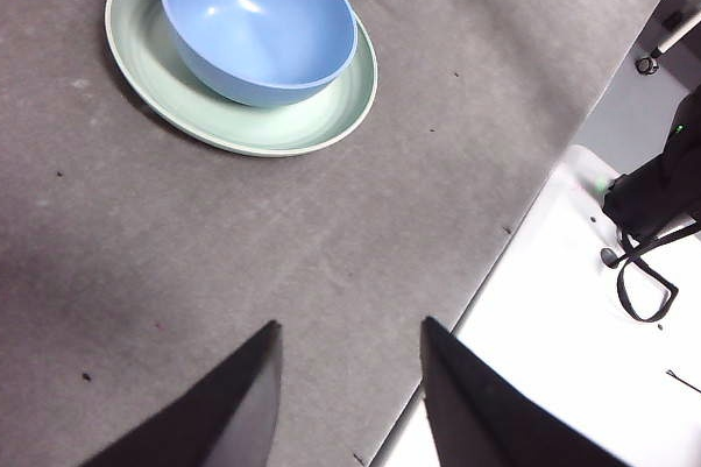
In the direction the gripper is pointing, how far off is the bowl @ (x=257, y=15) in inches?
13.9 inches ahead.

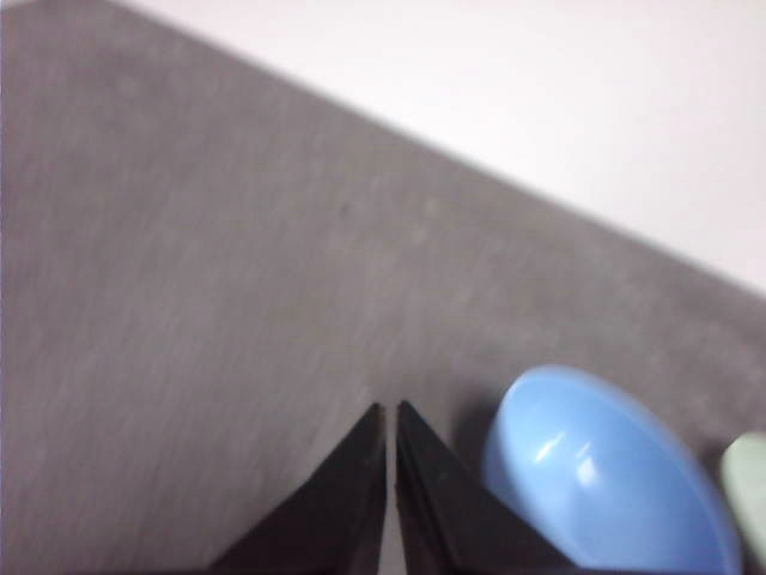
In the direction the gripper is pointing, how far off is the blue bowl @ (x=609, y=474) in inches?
6.7 inches ahead.

